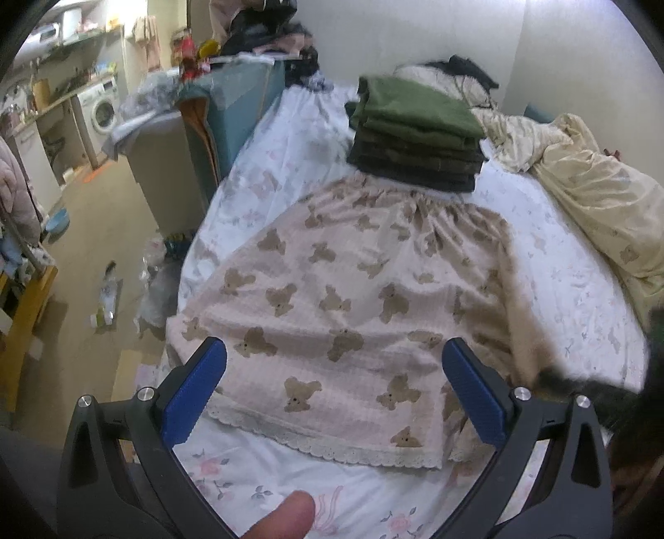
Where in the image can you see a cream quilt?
(581, 183)

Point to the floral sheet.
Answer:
(572, 290)

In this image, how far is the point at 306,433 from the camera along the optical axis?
0.690 ft

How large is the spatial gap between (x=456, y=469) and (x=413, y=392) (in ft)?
0.350

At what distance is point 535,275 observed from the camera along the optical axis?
1.225 ft

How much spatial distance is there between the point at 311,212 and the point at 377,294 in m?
0.167

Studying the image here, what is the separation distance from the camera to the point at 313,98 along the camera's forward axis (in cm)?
90.8

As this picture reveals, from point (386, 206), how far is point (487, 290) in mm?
224

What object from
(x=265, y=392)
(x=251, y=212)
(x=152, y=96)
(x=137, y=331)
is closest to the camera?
(x=265, y=392)

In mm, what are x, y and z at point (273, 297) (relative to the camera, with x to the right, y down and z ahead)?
(-73, 37, 307)

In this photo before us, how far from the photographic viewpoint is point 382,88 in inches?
17.34

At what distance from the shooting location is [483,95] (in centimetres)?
106.2

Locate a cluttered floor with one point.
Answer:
(108,299)

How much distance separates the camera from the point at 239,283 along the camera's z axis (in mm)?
307

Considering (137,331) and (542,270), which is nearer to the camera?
(542,270)

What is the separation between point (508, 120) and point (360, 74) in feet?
2.895

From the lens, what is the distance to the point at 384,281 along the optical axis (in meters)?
0.323

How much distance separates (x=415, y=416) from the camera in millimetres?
224

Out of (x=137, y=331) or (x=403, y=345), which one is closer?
(x=403, y=345)

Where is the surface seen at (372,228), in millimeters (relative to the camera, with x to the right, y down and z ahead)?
(64, -62, 406)
